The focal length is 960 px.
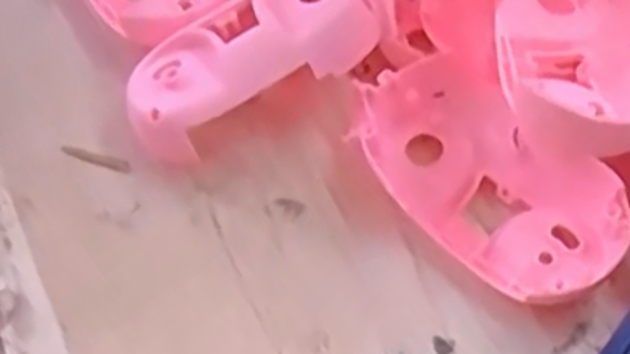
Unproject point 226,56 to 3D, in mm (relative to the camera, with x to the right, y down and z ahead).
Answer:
(-35, -48, 382)

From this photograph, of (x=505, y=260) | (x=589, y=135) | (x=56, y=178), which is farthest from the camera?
(x=56, y=178)

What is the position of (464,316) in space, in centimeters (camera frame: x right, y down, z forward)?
(5.7, 5.4, 36.5)

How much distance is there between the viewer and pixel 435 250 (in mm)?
378

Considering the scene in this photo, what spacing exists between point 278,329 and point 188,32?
0.126 m

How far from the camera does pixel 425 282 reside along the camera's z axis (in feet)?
1.226

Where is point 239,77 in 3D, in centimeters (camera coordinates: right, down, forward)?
(-2.9, -3.9, 37.5)

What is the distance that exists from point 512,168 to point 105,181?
0.168 metres

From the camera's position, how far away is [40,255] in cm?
38.6

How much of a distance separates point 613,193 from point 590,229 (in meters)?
0.017

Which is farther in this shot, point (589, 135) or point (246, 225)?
point (246, 225)

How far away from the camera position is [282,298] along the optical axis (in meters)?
0.373

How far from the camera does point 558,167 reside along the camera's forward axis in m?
0.377

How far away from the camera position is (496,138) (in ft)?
1.276

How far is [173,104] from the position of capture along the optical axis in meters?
0.380

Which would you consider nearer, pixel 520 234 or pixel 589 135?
pixel 589 135

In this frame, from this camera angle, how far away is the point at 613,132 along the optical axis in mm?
309

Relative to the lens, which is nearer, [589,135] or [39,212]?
[589,135]

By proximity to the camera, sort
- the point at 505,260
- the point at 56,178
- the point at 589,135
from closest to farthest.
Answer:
1. the point at 589,135
2. the point at 505,260
3. the point at 56,178

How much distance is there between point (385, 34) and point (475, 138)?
5.8 centimetres

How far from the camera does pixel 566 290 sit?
0.345 m

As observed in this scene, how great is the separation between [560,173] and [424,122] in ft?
0.198

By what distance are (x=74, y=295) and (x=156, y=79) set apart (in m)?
0.092
